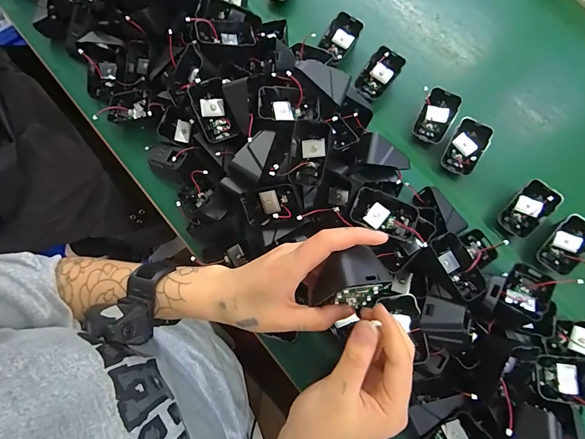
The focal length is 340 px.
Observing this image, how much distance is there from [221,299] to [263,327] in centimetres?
4.2

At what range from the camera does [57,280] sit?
0.336 m

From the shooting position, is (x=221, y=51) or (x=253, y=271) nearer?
(x=253, y=271)

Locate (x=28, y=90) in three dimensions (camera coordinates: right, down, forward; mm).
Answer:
(-461, -225, 586)

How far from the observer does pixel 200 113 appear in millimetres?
408

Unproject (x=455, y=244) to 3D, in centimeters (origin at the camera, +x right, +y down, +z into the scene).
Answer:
(18.3, 2.8, 37.8)

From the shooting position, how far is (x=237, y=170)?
0.388 metres

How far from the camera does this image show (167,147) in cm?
44.0

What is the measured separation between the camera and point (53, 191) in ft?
1.730

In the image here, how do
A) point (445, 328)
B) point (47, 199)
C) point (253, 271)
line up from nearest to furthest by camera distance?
point (253, 271) → point (445, 328) → point (47, 199)

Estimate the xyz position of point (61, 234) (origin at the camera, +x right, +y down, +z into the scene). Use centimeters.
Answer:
(-37.6, 2.5, 54.7)

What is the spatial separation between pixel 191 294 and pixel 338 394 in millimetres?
148

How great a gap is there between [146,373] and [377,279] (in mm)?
207

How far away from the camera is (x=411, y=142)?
479 millimetres

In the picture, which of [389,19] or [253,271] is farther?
[389,19]

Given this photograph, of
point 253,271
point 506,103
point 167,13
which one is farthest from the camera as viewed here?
point 506,103

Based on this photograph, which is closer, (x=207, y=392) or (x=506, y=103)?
(x=207, y=392)

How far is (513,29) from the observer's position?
1.991 ft

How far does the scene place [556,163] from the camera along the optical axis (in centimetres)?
64.8

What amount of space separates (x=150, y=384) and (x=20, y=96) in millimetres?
584

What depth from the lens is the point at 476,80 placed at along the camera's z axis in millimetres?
672

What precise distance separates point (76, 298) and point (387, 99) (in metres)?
0.458

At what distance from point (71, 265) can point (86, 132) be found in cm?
35.2
